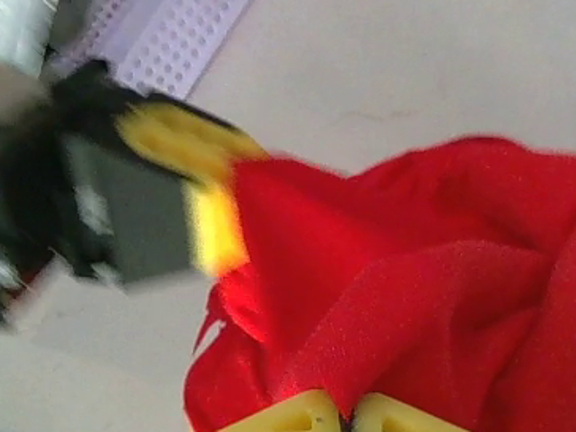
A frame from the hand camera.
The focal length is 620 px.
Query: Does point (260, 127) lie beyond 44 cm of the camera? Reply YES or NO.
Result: YES
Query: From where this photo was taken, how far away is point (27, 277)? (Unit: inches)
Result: The depth of point (27, 277) is 8.4 in.
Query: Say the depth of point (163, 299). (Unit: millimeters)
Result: Relative to the camera, point (163, 299) sits at a depth of 546 mm.
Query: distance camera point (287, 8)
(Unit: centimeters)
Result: The range from the camera to point (287, 8) is 61.4 cm.
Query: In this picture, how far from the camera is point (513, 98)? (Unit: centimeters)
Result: Measured from the camera, point (513, 98) is 40.8 cm away.
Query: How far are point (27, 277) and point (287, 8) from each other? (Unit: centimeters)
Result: The segment joining point (27, 277) and point (287, 8) has a length of 46.8 cm.
